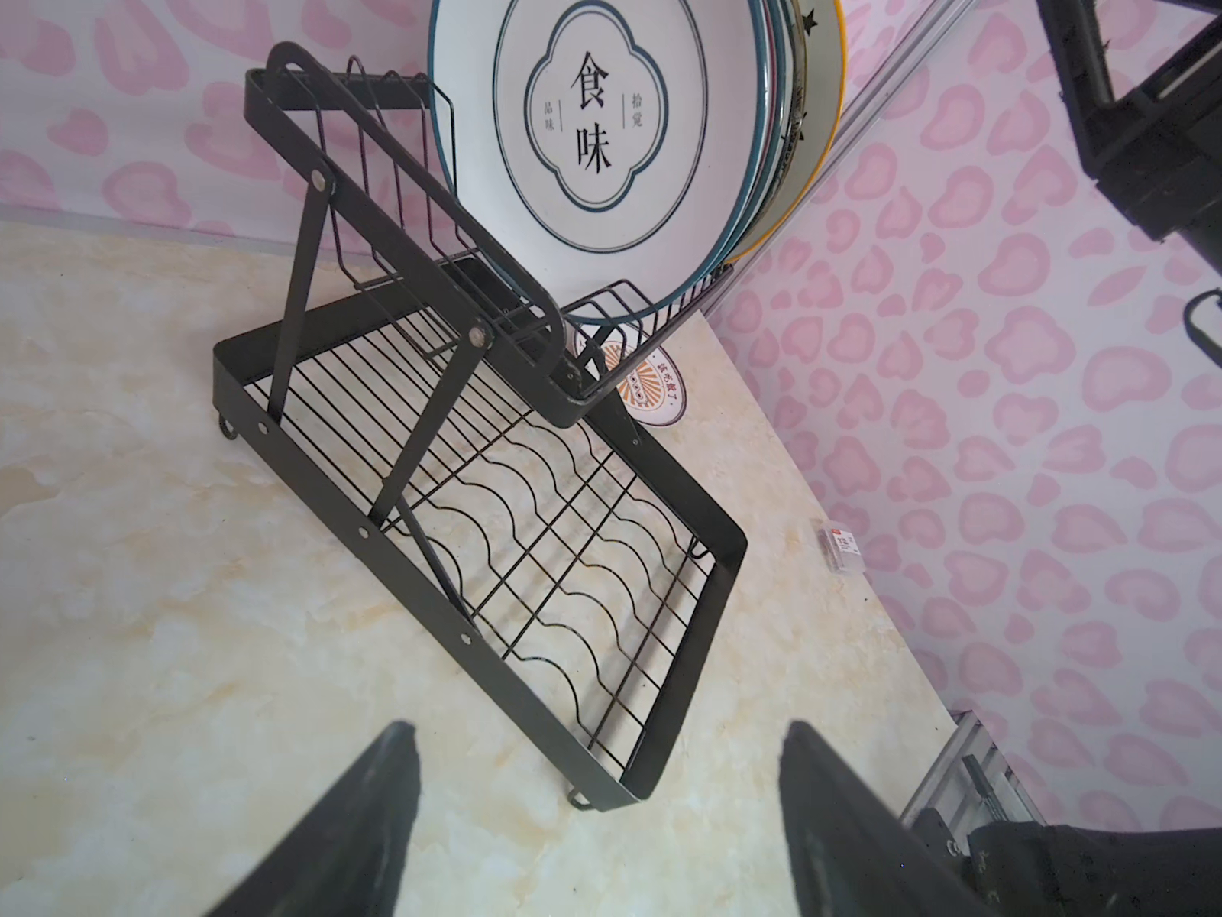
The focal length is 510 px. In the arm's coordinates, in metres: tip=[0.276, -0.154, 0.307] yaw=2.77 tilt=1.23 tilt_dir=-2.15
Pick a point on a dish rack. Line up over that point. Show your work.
Dish rack: at (416, 587)
Where the gripper would land: (322, 873)
Error right in the image ≈ 0.006 m
Error up in the image ≈ 0.141 m
Image right, in the arm's axes = (cos(yaw), sin(yaw)) = (cos(2.77), sin(2.77)) = (-0.932, 0.363)
Image up, in the arm's axes = (-sin(yaw), cos(yaw)) = (-0.363, -0.932)
Move = error right × image right + error up × image up = 0.006 × (-0.932, 0.363) + 0.141 × (-0.363, -0.932) = (-0.057, -0.129) m
New position = tip + move = (0.276, -0.154) + (-0.057, -0.129) = (0.219, -0.283) m
Distance to move = √((-0.057)² + (-0.129)²) = 0.141 m
Lined up already (within 0.02 m)? 0.141 ≥ 0.02, so no
